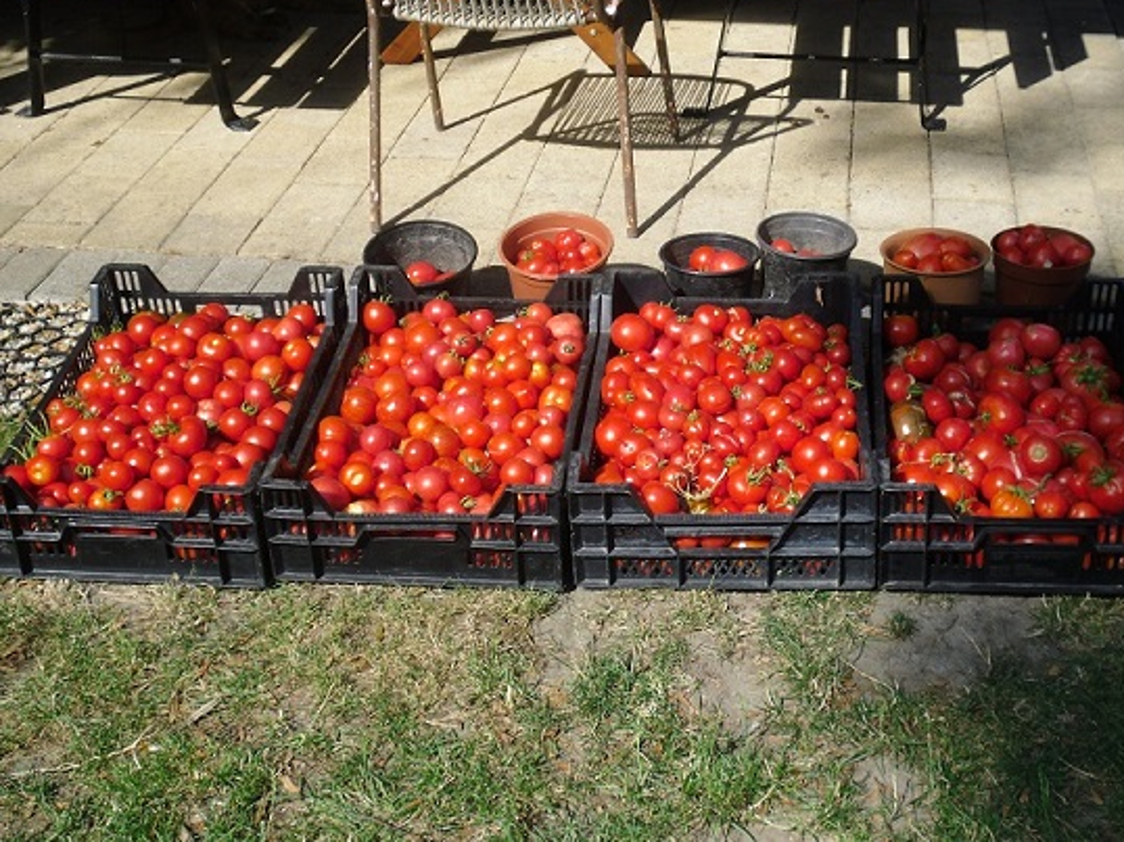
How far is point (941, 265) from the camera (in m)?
2.700
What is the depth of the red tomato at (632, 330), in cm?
257.8
